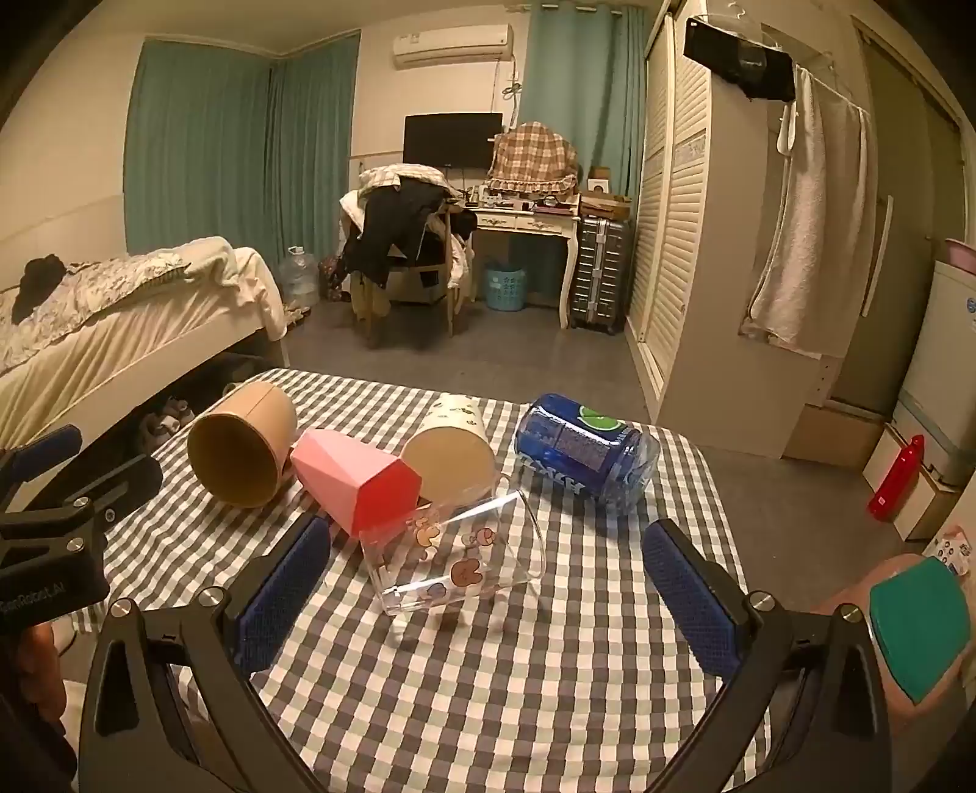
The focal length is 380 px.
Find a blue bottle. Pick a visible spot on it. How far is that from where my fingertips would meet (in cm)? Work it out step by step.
Where the fingertips would meet: at (491, 512), depth ≈ 12.9 cm
Blue bottle: at (591, 452), depth ≈ 27.4 cm
Ahead = object depth − fingertip depth = 27.4 − 12.9 = 14.5 cm
Right of the fingertips ≈ 7.6 cm
Down from the fingertips ≈ -0.4 cm
Straight-line distance = √(ahead² + right² + down²) = √(14.5² + 7.6² + (-0.4)²) = 16.4 cm
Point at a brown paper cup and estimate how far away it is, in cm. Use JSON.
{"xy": [238, 447], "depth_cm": 29.8}
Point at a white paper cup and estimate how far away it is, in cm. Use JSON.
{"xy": [452, 455], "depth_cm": 27.2}
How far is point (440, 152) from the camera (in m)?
2.237
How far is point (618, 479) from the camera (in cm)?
26.2
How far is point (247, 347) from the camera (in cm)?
156.0
